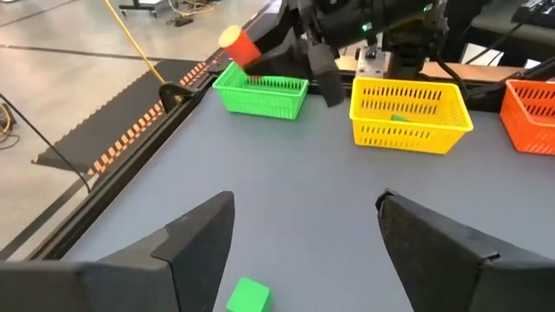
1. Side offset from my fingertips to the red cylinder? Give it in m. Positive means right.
-0.055
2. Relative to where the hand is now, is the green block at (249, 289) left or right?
left
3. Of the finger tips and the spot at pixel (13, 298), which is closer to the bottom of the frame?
the spot at pixel (13, 298)
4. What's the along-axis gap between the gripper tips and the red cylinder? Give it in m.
0.224
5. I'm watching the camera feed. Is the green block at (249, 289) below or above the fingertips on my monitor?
below
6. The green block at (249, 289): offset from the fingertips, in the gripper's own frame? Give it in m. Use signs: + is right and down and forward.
(-0.037, 0.136, 0.095)
